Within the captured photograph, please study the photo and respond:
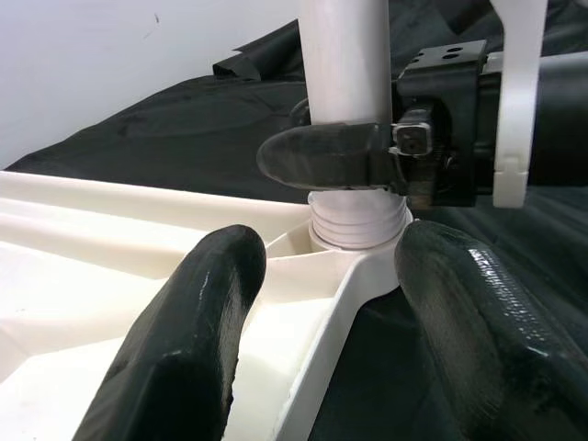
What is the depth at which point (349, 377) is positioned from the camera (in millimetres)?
166

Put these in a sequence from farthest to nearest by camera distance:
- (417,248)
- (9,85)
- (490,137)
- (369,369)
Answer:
(9,85) → (369,369) → (490,137) → (417,248)

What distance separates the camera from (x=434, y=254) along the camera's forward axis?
79mm

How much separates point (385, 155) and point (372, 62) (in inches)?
1.45

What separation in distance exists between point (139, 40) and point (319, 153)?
1.807 ft

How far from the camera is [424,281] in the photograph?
0.084m

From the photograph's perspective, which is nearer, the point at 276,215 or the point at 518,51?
the point at 518,51

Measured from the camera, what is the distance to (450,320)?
0.071 m

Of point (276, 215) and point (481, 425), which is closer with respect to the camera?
point (481, 425)

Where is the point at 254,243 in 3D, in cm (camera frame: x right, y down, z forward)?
(-1.2, 0.7, 9.8)

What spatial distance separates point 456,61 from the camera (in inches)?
4.80

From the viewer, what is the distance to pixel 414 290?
90 millimetres

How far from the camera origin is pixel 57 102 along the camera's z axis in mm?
484

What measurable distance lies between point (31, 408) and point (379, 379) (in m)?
0.164

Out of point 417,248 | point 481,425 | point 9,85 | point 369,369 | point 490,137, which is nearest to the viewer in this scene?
point 481,425

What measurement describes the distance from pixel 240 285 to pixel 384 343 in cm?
12.1

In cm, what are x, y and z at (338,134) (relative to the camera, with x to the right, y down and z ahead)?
(1.4, -3.0, 13.4)

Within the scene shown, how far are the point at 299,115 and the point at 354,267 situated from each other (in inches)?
2.98

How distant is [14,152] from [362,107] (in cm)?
49.0

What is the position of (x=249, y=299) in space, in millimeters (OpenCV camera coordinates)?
(-12, 20, 93)

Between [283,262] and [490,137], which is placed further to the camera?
[283,262]

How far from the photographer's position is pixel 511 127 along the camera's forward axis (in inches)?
4.45

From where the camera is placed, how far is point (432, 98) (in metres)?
0.125
